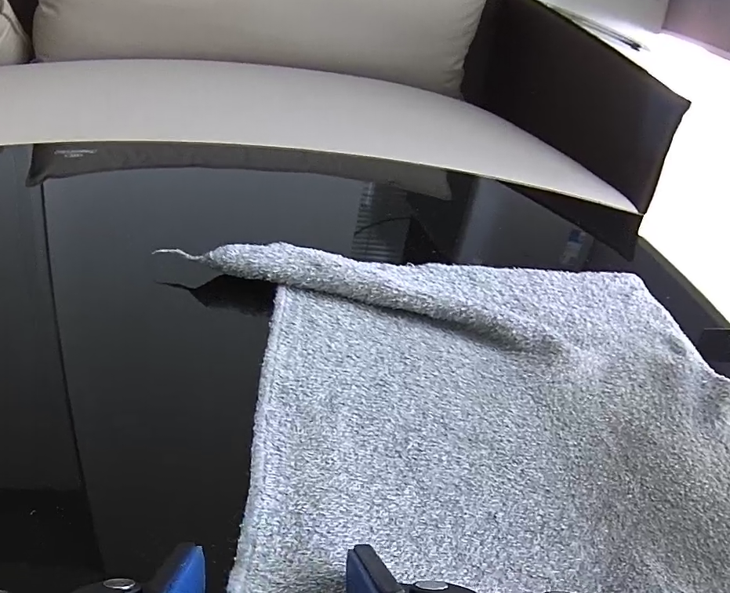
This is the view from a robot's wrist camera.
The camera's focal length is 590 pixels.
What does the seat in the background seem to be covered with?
Leather or something leather-like

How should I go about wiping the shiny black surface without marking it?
Use a soft, clean cloth and wipe gently, since a glossy surface like that can show scratches and smudges.

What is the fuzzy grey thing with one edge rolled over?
It's a grey cloth, most likely a towel.

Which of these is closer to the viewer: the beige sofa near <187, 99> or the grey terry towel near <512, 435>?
The grey terry towel.

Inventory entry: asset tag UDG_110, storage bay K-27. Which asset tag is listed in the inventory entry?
UDG_110

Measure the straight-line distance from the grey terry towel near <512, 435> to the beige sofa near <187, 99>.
69.9 cm.

